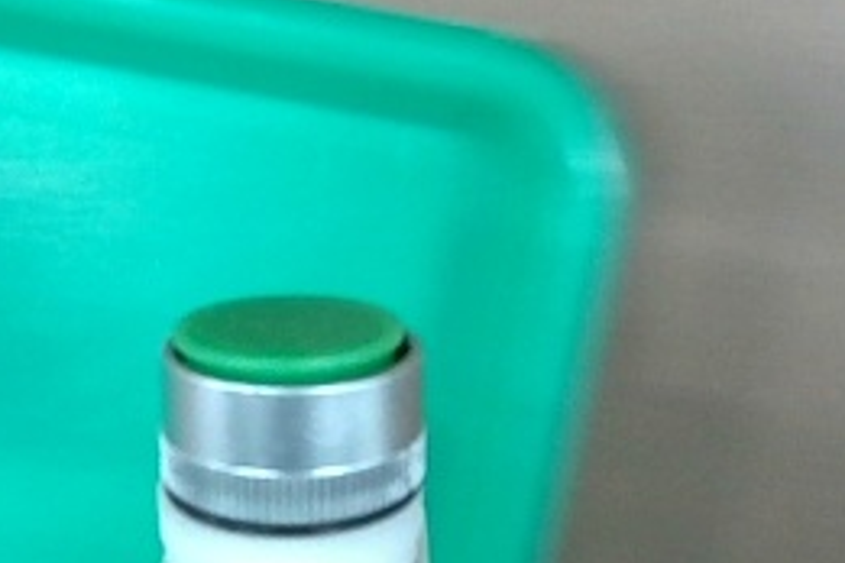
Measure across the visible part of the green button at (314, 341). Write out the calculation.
Actual size ≈ 2.4 cm
Opposite edges: (173, 341), (403, 341)
Apparent size = 403 − 173 = 230 px
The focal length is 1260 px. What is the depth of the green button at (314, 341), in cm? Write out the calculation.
Distance = focal length × actual size / apparent size = 1260 × 2.4 / 230 = 13.1 cm
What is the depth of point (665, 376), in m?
0.268
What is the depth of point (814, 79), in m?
0.255
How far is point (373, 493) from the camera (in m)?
0.128
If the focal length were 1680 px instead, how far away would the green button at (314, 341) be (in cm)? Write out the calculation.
Distance = focal length × actual size / apparent size = 1680 × 2.4 / 230 = 17.5 cm
